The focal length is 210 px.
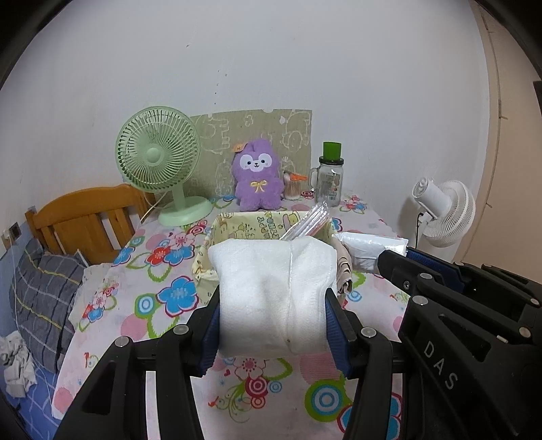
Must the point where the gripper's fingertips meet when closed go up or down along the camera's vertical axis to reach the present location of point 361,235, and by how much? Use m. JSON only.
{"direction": "up", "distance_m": 0.036}

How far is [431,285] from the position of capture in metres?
0.075

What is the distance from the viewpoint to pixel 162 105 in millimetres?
494

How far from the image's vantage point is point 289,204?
2.011 ft

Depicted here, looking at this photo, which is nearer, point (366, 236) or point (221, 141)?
point (366, 236)

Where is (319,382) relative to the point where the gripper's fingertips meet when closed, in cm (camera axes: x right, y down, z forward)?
(5.5, 14.0, 7.1)

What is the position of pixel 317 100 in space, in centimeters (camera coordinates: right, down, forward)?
(14.1, -43.3, 54.8)

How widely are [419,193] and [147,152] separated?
84.5 cm

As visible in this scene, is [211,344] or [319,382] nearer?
[211,344]

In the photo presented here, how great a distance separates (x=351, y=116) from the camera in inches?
22.89

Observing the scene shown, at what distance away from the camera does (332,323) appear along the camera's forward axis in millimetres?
90

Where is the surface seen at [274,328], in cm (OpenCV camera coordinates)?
(0.1, 4.6, 9.6)

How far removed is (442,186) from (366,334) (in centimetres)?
90.4

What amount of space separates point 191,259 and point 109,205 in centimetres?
52.3

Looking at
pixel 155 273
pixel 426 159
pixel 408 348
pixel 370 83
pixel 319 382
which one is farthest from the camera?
pixel 426 159

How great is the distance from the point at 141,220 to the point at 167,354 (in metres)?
0.731

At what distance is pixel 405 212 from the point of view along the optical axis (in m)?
0.805

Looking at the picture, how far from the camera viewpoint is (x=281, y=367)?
0.223 meters

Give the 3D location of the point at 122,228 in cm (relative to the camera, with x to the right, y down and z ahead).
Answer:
(-59.6, -3.1, 66.6)

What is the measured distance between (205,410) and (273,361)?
0.109m

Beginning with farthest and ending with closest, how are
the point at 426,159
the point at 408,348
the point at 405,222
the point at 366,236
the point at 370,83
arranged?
1. the point at 405,222
2. the point at 426,159
3. the point at 370,83
4. the point at 366,236
5. the point at 408,348

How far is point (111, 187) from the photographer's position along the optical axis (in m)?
0.584

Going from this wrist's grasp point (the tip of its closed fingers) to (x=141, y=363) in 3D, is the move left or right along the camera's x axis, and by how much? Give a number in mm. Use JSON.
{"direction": "left", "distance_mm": 52}

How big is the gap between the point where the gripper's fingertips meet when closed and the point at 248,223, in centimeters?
24.2

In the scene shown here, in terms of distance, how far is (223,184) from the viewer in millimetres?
671

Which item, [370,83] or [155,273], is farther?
[370,83]

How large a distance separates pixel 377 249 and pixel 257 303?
9.2cm
